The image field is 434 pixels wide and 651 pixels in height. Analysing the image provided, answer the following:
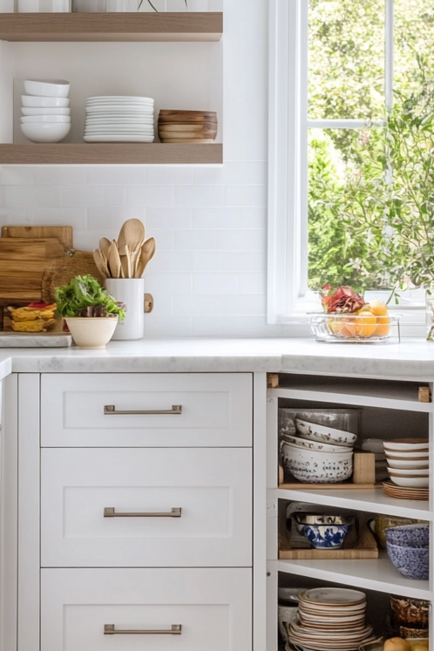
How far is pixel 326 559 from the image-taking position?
111 inches

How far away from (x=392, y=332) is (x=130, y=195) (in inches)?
37.1

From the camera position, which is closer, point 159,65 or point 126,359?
point 126,359

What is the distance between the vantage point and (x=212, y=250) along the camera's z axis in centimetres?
331

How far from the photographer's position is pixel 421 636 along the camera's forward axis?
2779mm

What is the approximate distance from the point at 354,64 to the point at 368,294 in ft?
2.50

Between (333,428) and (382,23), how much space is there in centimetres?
141

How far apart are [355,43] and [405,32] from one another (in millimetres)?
170

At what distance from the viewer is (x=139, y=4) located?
10.3 ft

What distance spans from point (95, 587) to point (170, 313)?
38.8 inches

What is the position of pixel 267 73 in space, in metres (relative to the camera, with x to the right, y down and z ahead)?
(0.16, -0.81, 3.28)

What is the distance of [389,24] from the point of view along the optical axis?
3373mm

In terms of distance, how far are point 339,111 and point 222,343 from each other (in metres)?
0.92

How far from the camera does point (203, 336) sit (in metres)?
3.30

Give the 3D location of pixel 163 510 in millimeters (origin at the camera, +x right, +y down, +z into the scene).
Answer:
(-139, 476, 2662)

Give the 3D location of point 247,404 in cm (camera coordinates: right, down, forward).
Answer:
(8, 20, 266)

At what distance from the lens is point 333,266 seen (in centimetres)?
338

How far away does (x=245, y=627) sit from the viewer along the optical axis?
8.78 feet

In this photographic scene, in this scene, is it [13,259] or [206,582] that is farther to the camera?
[13,259]

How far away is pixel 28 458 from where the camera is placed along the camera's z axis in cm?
264

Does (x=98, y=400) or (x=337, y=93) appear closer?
(x=98, y=400)
